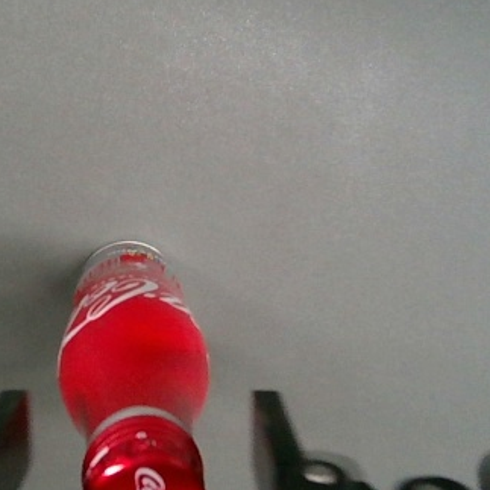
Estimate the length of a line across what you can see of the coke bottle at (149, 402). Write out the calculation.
Real size ≈ 3.9 cm
Edges: (64, 402), (204, 402)
Apparent size = 204 − 64 = 140 px
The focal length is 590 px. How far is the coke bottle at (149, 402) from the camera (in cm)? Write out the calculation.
Depth = focal length × real size ÷ apparent size = 590 × 3.9 ÷ 140 = 16.4 cm
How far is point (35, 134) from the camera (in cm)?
28.3
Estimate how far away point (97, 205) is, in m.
0.290
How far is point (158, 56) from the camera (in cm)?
28.5
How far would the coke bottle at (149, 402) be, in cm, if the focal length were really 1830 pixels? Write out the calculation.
Depth = focal length × real size ÷ apparent size = 1830 × 3.9 ÷ 140 = 51.0 cm
